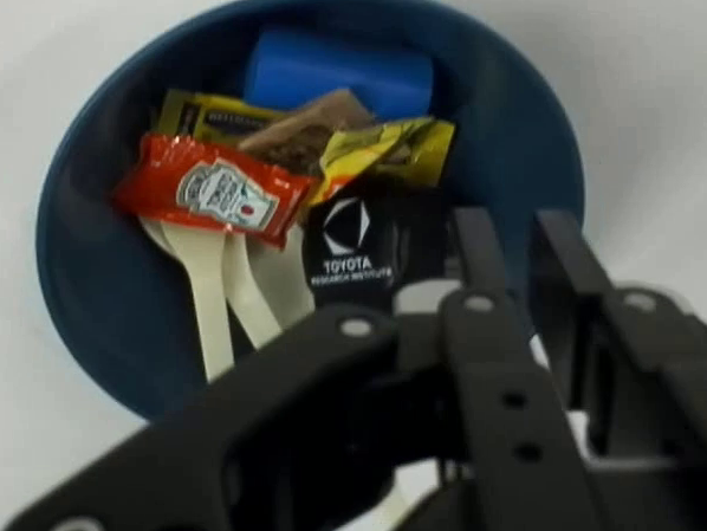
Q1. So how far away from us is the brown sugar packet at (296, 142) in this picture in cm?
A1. 29.2 centimeters

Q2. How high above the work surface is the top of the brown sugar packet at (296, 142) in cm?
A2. 4.0 centimeters

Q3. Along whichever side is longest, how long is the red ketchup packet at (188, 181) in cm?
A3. 5.5 centimeters

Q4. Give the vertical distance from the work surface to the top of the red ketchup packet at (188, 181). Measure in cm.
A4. 4.3 centimeters

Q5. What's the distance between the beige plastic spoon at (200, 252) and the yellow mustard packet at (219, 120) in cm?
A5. 4.8 centimeters

